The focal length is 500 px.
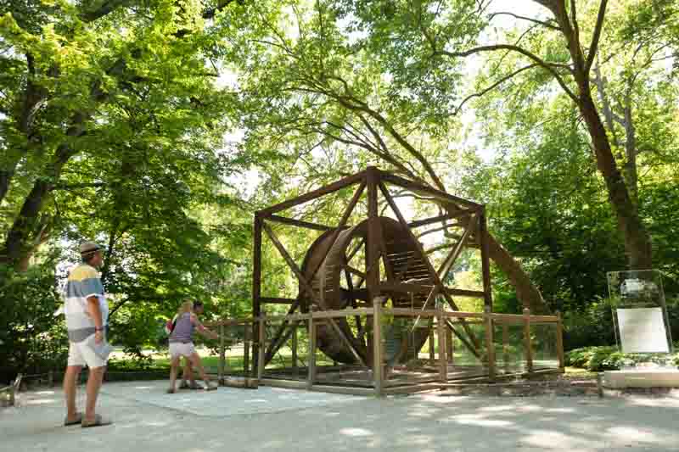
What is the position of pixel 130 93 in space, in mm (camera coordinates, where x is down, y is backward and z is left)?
(-3088, -11578, 4879)

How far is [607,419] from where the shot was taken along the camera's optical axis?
4.62 meters

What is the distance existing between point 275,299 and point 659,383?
24.3 ft

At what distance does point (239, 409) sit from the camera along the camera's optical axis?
19.4 ft

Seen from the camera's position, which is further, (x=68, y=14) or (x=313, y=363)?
(x=68, y=14)

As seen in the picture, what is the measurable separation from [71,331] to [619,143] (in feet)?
76.6

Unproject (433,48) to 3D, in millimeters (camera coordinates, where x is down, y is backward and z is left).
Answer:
(-4592, -12852, -2428)

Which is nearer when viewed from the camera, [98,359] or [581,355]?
[98,359]

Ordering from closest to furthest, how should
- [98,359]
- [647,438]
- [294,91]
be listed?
[647,438]
[98,359]
[294,91]

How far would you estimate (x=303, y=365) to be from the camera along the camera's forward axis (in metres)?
9.09

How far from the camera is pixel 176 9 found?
11328 mm

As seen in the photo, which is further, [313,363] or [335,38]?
[335,38]

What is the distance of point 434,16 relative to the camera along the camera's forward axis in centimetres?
1262

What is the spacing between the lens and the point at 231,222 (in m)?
15.8

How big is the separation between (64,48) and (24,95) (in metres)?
3.13

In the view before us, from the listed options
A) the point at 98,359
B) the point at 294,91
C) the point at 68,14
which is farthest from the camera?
the point at 294,91

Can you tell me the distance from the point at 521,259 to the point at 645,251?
6659mm

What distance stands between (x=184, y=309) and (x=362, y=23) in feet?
28.4

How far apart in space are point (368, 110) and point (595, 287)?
1038cm

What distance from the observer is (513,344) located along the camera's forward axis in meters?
9.39

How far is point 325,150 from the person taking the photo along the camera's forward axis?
731 inches

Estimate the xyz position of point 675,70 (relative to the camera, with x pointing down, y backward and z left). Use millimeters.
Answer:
(-4405, -14078, -9519)

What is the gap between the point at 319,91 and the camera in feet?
50.4
